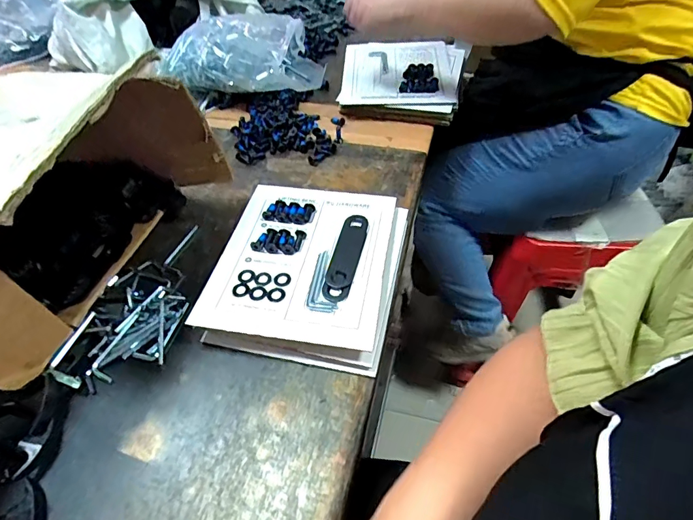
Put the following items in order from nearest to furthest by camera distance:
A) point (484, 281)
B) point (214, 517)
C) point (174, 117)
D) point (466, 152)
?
point (214, 517) < point (174, 117) < point (466, 152) < point (484, 281)

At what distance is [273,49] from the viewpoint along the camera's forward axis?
69.5cm

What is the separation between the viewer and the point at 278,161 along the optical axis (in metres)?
0.673

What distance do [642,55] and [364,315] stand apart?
58.4 cm

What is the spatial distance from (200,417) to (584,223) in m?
0.766

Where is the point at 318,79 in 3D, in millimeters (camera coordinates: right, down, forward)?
(-53, -341, 822)

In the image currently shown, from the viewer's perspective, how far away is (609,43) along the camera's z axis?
64.7 centimetres

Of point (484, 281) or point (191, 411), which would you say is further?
point (484, 281)

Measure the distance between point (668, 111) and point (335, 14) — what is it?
0.750 metres

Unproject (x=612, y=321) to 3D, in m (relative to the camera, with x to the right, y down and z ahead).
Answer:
(0.141, 0.033, 0.230)

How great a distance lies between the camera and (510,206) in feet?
2.649

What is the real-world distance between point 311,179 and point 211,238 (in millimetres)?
171

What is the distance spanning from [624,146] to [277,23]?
0.586m

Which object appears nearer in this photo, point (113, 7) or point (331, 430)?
point (331, 430)

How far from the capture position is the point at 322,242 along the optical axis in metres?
0.518

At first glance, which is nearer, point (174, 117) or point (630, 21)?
point (174, 117)

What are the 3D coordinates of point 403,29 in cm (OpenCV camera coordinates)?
(10.8, -44.0, 83.0)

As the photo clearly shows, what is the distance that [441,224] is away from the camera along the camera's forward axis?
870mm

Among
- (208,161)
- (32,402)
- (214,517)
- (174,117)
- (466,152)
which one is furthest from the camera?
(466,152)

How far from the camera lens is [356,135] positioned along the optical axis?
72.0 centimetres

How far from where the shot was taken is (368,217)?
55.0 cm

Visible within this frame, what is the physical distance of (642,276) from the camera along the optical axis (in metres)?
0.227

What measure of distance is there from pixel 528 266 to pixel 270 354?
2.084 feet
